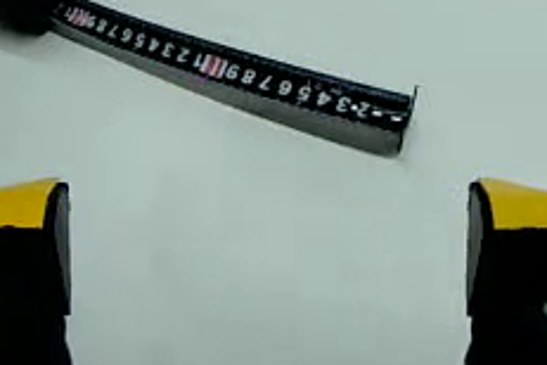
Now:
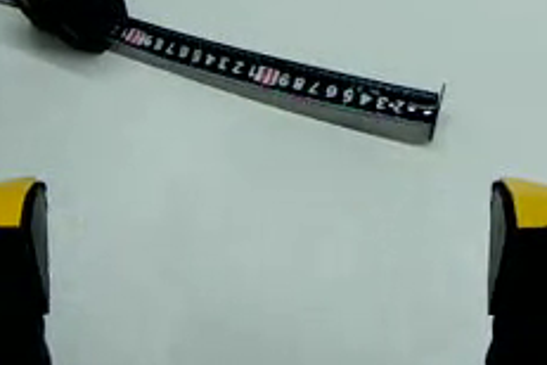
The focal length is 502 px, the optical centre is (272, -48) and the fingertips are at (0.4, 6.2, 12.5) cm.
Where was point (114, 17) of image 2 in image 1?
out of view
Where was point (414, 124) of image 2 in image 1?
[378, 132]
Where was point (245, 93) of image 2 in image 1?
[190, 86]
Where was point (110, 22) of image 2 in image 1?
[53, 0]
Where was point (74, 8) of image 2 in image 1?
out of view
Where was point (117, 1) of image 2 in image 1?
out of view
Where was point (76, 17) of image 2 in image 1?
out of view
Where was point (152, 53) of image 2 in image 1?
[95, 36]
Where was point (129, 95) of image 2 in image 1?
[77, 83]
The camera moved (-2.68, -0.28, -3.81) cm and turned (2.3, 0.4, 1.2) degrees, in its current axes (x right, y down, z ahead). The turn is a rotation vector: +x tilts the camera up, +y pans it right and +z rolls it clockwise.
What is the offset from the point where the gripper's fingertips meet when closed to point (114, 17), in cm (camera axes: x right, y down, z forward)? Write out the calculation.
Match in image 1: out of view, so can't triangulate
Depth ~ 33.6 cm
Right of the camera ~ -11.0 cm
Down from the camera ~ 4.5 cm
Offset = (right, down, depth) - fingertips = (-11.0, 4.5, 33.6) - (0.4, 6.2, 12.5) = (-11.4, -1.7, 21.1) cm
Between the fingers? no
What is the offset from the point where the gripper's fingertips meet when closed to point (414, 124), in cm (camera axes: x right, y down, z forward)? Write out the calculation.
Match in image 1: (378, 132)
Lens distortion: too large to triangulate
Depth ~ 25.1 cm
Right of the camera ~ 7.6 cm
Down from the camera ~ 9.3 cm
Offset = (right, down, depth) - fingertips = (7.6, 9.3, 25.1) - (0.4, 6.2, 12.5) = (7.2, 3.1, 12.6) cm
Between the fingers? no
